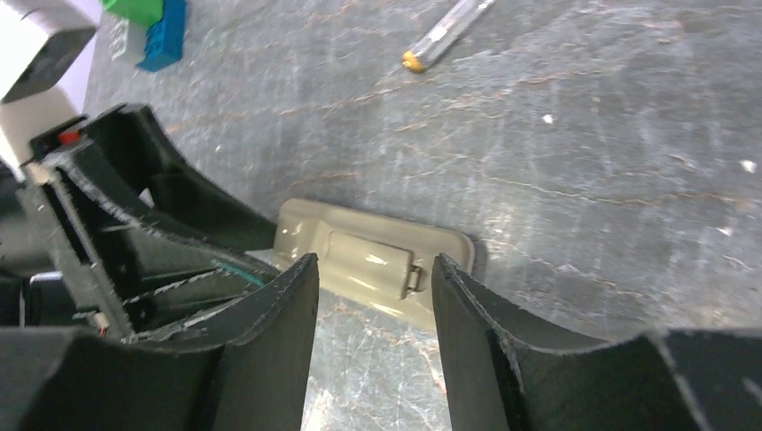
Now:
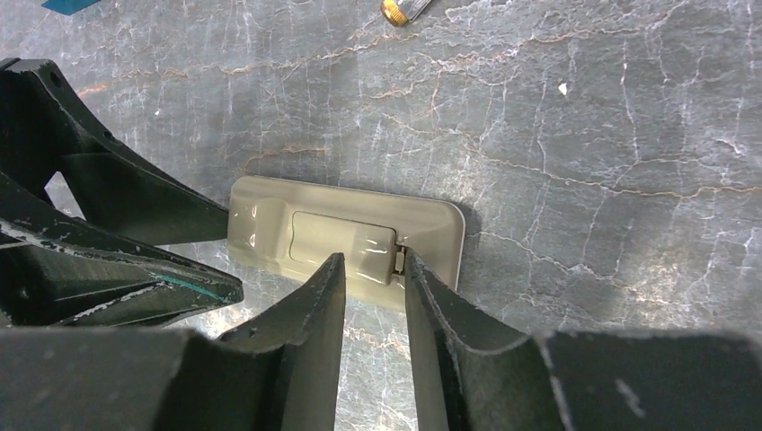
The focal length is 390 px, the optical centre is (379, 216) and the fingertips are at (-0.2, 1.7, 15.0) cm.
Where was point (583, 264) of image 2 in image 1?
[569, 263]
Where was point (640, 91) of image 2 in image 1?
[608, 118]
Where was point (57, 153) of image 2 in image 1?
[147, 174]
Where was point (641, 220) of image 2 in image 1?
[614, 224]
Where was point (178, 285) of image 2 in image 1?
[233, 273]
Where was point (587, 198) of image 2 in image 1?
[570, 207]
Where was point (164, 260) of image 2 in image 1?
[224, 249]
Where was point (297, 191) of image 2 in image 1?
[332, 213]
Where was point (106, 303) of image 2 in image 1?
[178, 282]
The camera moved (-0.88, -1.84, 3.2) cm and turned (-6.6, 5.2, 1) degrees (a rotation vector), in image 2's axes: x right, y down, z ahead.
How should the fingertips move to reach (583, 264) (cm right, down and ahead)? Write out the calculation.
Same point in image 1: (569, 263)
Lens distortion: small
With the camera's turn undone = (569, 263) rotated by (6.6, -5.2, -1) degrees = (526, 214)
Shift in x = 526 - 583 = -57 px
Pixels from centre = 526 - 379 = 147 px
Depth = (focal length · move right - pixels from centre · move ahead) / shift = (390 · (-0.88) - 147 · 3.2) / (-57) = (-343.2 - 470.4) / (-57) = -813.6 / (-57) = 14.3 cm
Right of the camera = (x - centre x) · depth / focal length = (583 - 379) · 14.3 / 390 = 7.5 cm
Down from the camera = (y - centre y) · depth / focal length = (264 - 216) · 14.3 / 390 = 1.8 cm
From the fingertips = (right, down, depth) - fingertips = (7.5, 1.8, 14.3) - (-0.2, 1.7, 15.0) = (7.7, 0.1, -0.7) cm
Is that point where the fingertips would close? no
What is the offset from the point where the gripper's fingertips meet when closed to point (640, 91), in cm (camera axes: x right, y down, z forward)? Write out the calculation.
Same point in image 1: (608, 118)
Lens distortion: small
With the camera's turn undone = (608, 118) rotated by (6.6, -5.2, -1) degrees = (568, 71)
Shift in x = 568 - 640 = -72 px
Pixels from centre = 568 - 379 = 189 px
Depth = (focal length · move right - pixels from centre · move ahead) / shift = (390 · (-0.88) - 189 · 3.2) / (-72) = (-343.2 - 604.8) / (-72) = -948 / (-72) = 13.2 cm
Right of the camera ≈ 9.0 cm
Down from the camera ≈ -4.3 cm
From the fingertips = (right, down, depth) - fingertips = (9.0, -4.3, 13.2) - (-0.2, 1.7, 15.0) = (9.2, -6.0, -1.8) cm
Is that point where the fingertips would close? no
